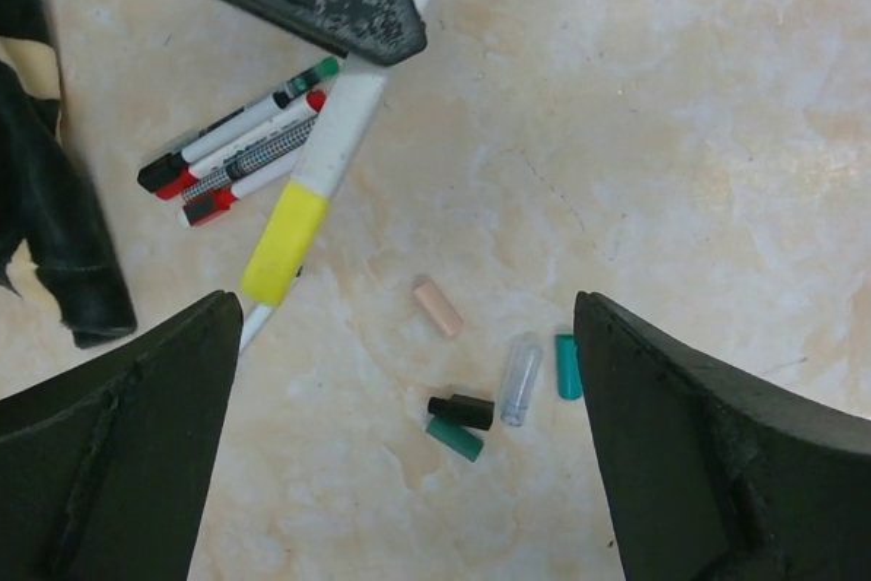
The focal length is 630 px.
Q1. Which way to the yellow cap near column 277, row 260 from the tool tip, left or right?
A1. The yellow cap near column 277, row 260? left.

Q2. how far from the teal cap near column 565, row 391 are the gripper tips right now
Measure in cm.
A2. The gap is 18.4 cm.

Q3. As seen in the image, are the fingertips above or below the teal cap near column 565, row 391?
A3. In the image, the fingertips are above the teal cap near column 565, row 391.

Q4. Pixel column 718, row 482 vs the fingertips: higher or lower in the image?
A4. In the image, pixel column 718, row 482 appears lower than the fingertips.

